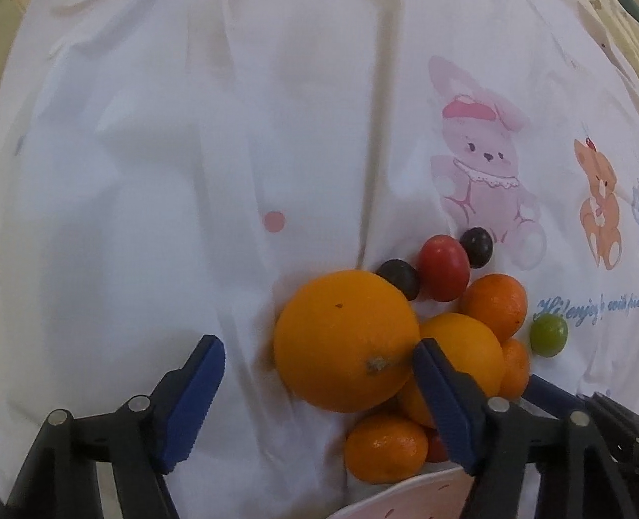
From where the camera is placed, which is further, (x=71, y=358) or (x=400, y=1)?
(x=400, y=1)

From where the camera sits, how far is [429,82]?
184mm

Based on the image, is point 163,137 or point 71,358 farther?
point 163,137

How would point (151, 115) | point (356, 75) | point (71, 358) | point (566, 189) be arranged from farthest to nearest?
point (566, 189)
point (356, 75)
point (151, 115)
point (71, 358)

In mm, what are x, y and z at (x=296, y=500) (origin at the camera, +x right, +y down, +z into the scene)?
(-12, 127, 127)

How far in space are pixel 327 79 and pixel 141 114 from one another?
0.102 m

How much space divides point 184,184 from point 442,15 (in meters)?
0.256

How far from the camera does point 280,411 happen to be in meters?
0.134

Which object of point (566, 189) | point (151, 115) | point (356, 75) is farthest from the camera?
point (566, 189)

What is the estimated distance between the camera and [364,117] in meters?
0.159

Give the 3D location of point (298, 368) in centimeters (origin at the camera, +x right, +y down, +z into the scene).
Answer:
(-0.8, 4.3, 11.7)

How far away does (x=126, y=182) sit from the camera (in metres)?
0.117

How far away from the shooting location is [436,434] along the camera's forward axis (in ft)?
0.461

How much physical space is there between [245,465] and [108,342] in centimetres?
8.6

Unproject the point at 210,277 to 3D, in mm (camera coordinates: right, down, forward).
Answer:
(-48, 8, 129)

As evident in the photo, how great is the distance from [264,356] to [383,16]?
0.229 m

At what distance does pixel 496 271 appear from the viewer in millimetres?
182

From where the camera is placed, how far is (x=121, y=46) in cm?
11.5

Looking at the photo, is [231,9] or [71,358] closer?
[71,358]

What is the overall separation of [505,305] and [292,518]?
0.167 m

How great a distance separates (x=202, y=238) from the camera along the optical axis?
5.09 inches

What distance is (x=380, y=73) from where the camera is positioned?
6.44 inches

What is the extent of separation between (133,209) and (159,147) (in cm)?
3.1
